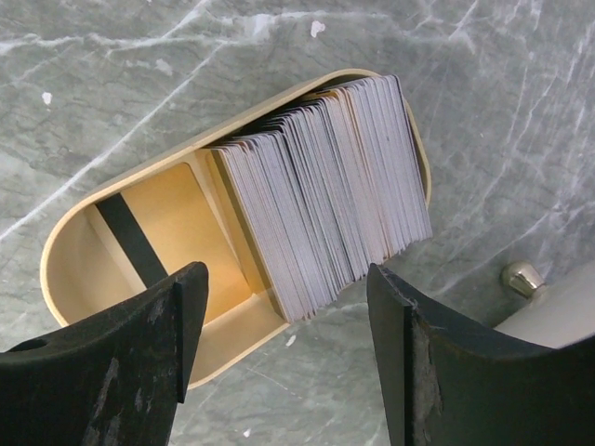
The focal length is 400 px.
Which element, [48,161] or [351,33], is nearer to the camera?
[48,161]

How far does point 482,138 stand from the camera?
288 millimetres

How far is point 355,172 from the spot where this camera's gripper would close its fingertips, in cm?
6.2

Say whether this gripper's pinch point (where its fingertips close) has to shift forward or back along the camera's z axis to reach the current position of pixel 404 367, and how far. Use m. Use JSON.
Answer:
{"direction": "back", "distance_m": 0.056}

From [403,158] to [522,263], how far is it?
0.613ft

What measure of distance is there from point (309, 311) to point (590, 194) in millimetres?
307

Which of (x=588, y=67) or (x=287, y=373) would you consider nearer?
(x=287, y=373)

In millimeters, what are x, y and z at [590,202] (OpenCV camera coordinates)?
(261, -19, 352)

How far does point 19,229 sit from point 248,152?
0.386 ft

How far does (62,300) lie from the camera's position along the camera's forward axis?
16.7 centimetres

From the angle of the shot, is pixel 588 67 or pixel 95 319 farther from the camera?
pixel 588 67

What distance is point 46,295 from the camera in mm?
157

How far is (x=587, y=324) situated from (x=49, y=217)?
28.6 centimetres

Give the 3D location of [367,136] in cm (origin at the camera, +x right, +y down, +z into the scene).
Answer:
(3.2, -4.0, 18.4)

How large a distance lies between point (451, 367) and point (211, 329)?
0.595ft

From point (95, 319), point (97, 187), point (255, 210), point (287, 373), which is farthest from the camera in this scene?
point (287, 373)

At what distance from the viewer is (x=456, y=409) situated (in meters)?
0.064

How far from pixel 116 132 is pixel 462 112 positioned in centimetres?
21.9

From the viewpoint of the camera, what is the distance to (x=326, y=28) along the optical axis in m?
0.226

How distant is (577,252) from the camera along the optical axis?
0.360 meters

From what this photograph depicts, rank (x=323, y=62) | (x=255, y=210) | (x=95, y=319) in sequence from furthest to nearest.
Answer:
(x=323, y=62), (x=255, y=210), (x=95, y=319)

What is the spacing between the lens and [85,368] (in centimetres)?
6.8

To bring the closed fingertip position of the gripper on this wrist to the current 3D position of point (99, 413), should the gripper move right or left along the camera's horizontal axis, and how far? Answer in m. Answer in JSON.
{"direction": "left", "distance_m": 0.031}

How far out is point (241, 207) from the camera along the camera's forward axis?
171 mm

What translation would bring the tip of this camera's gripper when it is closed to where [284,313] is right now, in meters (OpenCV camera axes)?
(-0.002, 0.024, 0.037)

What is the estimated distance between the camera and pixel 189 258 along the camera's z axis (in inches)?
8.59

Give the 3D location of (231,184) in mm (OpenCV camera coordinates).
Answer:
(-27, -16, 169)
